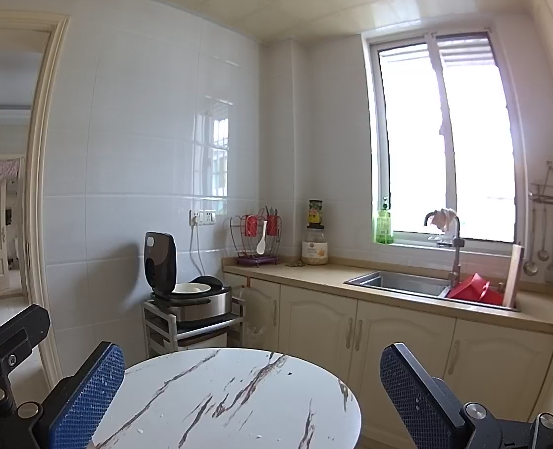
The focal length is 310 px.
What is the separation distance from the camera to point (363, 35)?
5.523 feet

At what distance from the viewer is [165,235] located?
3.760 ft

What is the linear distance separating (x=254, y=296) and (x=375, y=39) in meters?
1.799

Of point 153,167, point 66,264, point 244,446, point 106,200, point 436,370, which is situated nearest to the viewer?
point 244,446

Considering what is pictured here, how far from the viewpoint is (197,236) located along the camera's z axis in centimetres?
155.8

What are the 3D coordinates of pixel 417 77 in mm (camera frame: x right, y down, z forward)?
(878, -918, 1587)

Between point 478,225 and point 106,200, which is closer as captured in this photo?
point 106,200

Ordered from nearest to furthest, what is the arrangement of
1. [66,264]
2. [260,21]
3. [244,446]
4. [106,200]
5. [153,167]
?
1. [244,446]
2. [66,264]
3. [106,200]
4. [153,167]
5. [260,21]

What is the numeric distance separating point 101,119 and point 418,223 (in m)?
1.708

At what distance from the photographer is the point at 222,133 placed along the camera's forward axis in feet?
5.550

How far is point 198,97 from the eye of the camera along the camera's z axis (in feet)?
5.145

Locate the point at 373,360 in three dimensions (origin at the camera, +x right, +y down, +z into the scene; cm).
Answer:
(40.0, 53.4, 109.7)

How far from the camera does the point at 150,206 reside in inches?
53.42

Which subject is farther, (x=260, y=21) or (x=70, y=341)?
(x=260, y=21)

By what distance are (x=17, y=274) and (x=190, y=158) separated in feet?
10.854

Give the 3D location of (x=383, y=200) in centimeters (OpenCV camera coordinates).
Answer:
(62.7, -14.8, 171.4)

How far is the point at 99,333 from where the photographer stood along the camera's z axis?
44.56 inches

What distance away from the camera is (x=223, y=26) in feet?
5.555

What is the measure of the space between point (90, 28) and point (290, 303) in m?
1.692

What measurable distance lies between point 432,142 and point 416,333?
110.0cm

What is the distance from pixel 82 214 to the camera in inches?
43.58

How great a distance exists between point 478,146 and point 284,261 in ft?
4.386
